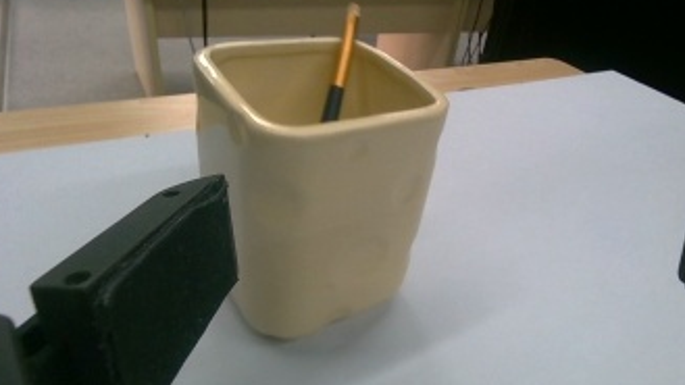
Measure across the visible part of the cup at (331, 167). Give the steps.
Actual size ~ 13.2 cm
Opposite edges: (300, 39), (366, 309)
Size in the image = sqrt((366 - 300)**2 + (309 - 39)**2) = 278 px
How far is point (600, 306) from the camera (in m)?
0.26
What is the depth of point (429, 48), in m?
2.05
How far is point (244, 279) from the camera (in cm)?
18.9
